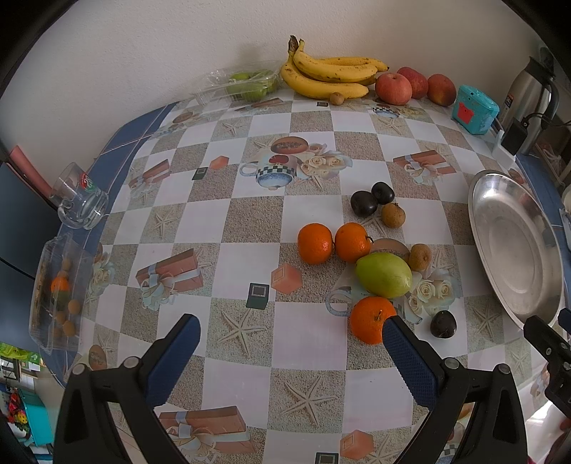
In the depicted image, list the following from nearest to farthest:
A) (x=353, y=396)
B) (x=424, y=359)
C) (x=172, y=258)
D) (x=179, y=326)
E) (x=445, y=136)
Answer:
(x=424, y=359)
(x=179, y=326)
(x=353, y=396)
(x=172, y=258)
(x=445, y=136)

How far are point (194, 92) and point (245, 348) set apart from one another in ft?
1.51

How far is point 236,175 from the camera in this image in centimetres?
27.4

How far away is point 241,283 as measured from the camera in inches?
8.32

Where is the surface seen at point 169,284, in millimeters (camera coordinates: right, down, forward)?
(-136, 37, 220)

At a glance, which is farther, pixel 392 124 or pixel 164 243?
pixel 392 124

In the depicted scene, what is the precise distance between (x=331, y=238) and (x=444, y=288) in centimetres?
13.2

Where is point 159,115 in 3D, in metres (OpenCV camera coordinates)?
(-0.342, -0.360, 0.421)

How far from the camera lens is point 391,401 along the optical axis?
147mm

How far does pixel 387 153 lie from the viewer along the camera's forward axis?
0.26 metres

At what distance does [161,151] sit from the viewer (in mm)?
323

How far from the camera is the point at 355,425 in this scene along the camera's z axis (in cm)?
14.2

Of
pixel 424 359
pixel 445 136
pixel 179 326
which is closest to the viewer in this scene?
pixel 424 359

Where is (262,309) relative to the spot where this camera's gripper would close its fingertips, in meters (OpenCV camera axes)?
(-0.024, 0.020, 0.068)

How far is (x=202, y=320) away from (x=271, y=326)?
7.1 centimetres

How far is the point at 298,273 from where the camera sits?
209 mm

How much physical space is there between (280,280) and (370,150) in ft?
0.71

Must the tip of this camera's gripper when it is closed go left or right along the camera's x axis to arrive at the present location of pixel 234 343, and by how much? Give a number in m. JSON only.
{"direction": "left", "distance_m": 0.051}

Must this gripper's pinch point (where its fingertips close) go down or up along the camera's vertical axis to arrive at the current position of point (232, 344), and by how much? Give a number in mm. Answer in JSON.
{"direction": "down", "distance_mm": 52}

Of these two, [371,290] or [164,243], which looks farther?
[164,243]

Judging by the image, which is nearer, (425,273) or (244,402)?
(244,402)

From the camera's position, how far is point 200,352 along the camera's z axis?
0.19 meters

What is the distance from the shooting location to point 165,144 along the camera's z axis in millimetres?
329

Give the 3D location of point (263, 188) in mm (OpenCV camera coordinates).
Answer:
(-31, -77, 258)

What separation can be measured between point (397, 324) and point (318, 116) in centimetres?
33.3

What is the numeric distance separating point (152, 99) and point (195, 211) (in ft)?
1.64

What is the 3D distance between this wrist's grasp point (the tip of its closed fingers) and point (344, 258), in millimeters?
83
